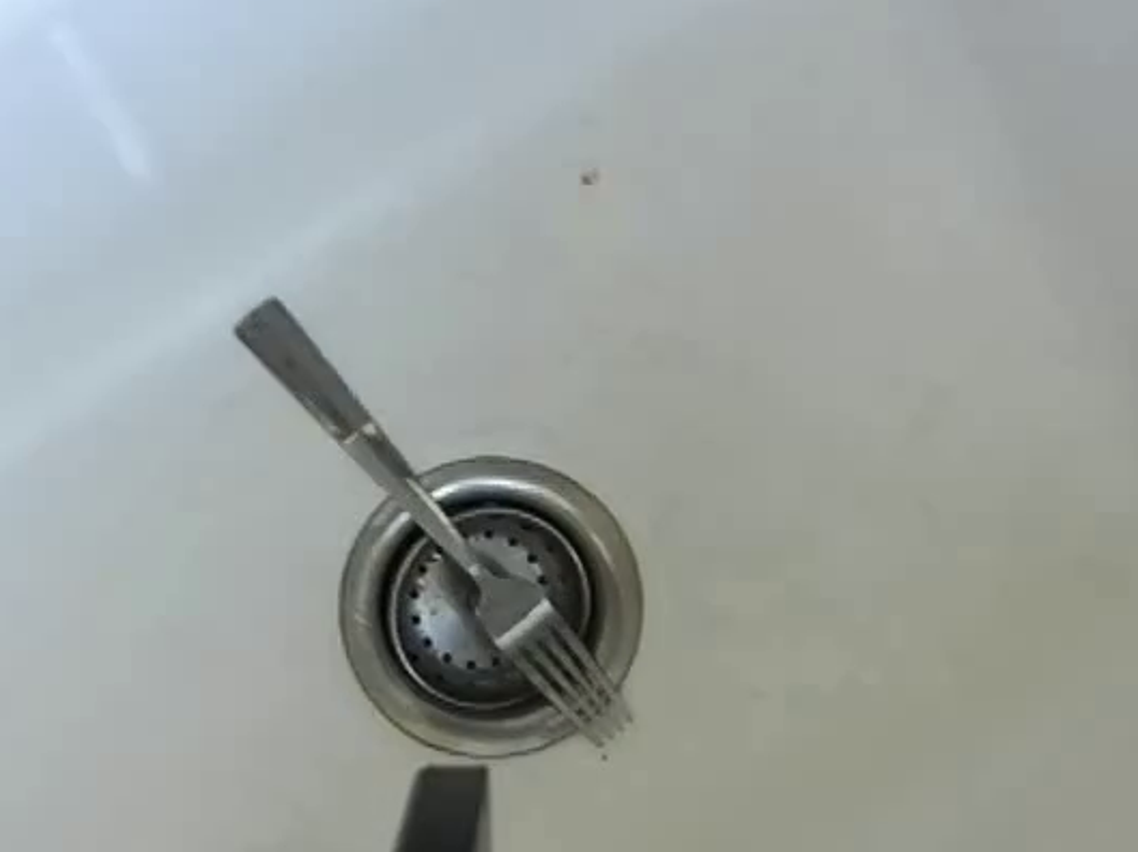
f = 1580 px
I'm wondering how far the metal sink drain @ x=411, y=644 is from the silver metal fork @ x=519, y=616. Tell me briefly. Somewhere around 4.2 centimeters.
